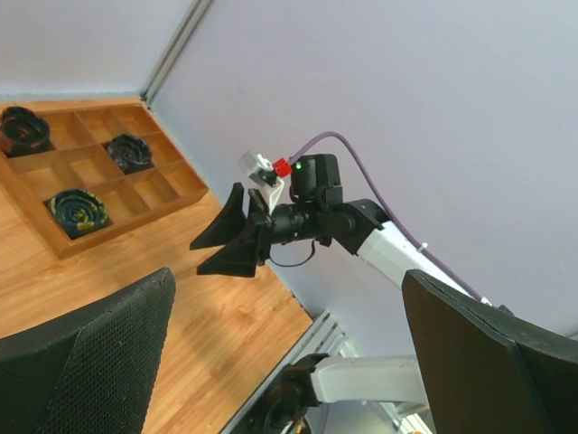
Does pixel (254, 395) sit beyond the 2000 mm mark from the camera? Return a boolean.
false

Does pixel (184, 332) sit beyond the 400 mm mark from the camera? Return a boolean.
true

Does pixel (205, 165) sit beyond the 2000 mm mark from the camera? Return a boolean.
false

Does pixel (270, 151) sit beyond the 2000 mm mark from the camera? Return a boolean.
false

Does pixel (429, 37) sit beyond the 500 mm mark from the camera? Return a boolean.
true

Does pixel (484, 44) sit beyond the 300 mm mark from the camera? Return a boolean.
true

